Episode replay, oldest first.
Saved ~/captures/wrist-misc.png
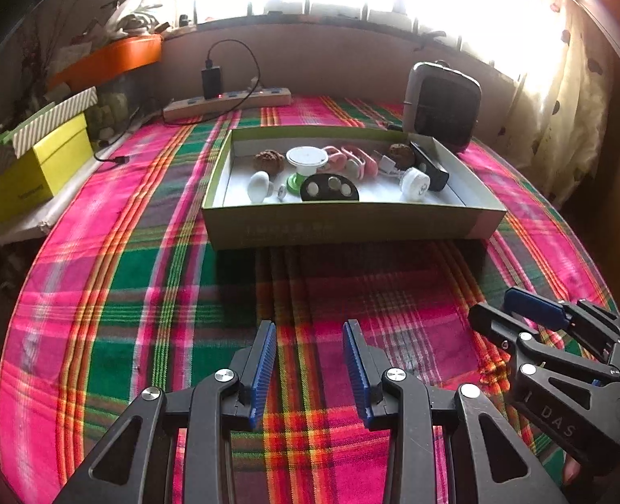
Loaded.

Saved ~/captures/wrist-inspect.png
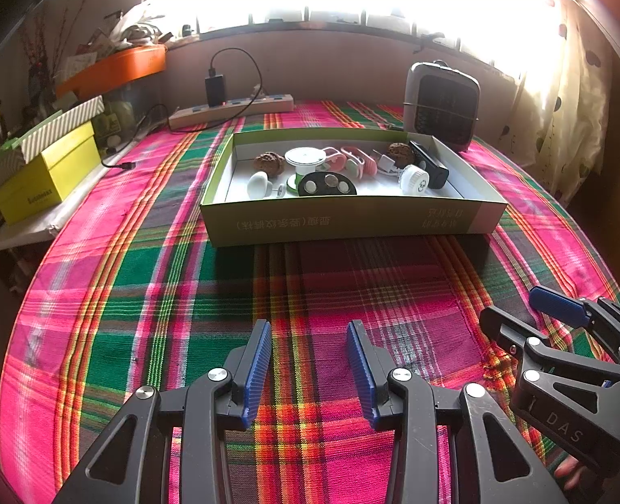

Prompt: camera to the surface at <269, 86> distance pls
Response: It's about 519 millimetres away.

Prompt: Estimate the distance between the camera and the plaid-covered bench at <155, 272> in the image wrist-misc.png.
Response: 150 millimetres.

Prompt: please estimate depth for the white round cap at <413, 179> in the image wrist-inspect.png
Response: Around 201 millimetres.

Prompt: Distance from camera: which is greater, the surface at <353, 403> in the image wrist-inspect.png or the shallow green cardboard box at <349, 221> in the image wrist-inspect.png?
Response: My answer is the shallow green cardboard box at <349, 221> in the image wrist-inspect.png.

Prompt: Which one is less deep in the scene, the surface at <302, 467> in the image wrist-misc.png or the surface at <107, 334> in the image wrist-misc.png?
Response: The surface at <302, 467> in the image wrist-misc.png is in front.

